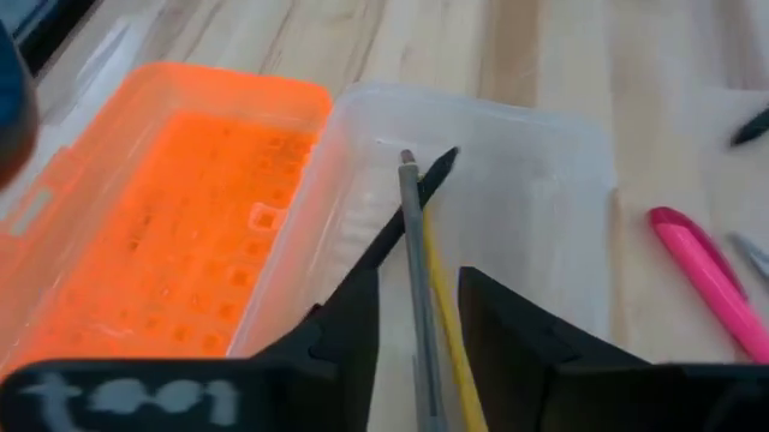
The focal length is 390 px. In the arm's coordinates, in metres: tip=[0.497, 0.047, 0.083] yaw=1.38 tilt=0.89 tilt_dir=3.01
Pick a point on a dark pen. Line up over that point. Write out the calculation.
Dark pen: at (386, 240)
Where the gripper would land: (423, 348)
Gap right in the image ≈ -0.014 m
Gap up in the image ≈ 0.046 m
Image right, in the arm's axes = (cos(yaw), sin(yaw)) = (cos(1.38), sin(1.38)) = (0.190, 0.982)
Image up, in the arm's axes = (-sin(yaw), cos(yaw)) = (-0.982, 0.190)
Move = gap right × image right + gap up × image up = -0.014 × (0.190, 0.982) + 0.046 × (-0.982, 0.190) = (-0.048, -0.005) m
Goal = tip + move = (0.497, 0.047) + (-0.048, -0.005) = (0.449, 0.042) m
Length of the move = √((-0.048)² + (-0.005)²) = 0.048 m
Lined up to begin with (within 0.02 m)? 0.048 ≥ 0.02, so no
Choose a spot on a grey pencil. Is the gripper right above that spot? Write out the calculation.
Grey pencil: at (415, 276)
Where the gripper would land: (423, 348)
Gap right in the image ≈ -0.002 m
Gap up in the image ≈ 0.033 m
Image right, in the arm's axes = (cos(yaw), sin(yaw)) = (cos(1.38), sin(1.38)) = (0.190, 0.982)
Image up, in the arm's axes = (-sin(yaw), cos(yaw)) = (-0.982, 0.190)
Move = gap right × image right + gap up × image up = -0.002 × (0.190, 0.982) + 0.033 × (-0.982, 0.190) = (-0.033, 0.004) m
Goal = tip + move = (0.497, 0.047) + (-0.033, 0.004) = (0.464, 0.051) m
Length of the move = √((-0.033)² + 0.004²) = 0.033 m
Lined up (within 0.02 m)? 0.033 ≥ 0.02, so no
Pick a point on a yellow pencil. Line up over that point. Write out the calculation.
Yellow pencil: at (447, 315)
Where the gripper would land: (423, 348)
Gap right in the image ≈ 0.012 m
Gap up in the image ≈ 0.015 m
Image right, in the arm's axes = (cos(yaw), sin(yaw)) = (cos(1.38), sin(1.38)) = (0.190, 0.982)
Image up, in the arm's axes = (-sin(yaw), cos(yaw)) = (-0.982, 0.190)
Move = gap right × image right + gap up × image up = 0.012 × (0.190, 0.982) + 0.015 × (-0.982, 0.190) = (-0.012, 0.015) m
Goal = tip + move = (0.497, 0.047) + (-0.012, 0.015) = (0.485, 0.062) m
Length of the move = √((-0.012)² + 0.015²) = 0.019 m
Lined up to begin with (within 0.02 m)? 0.019 < 0.02, so yes
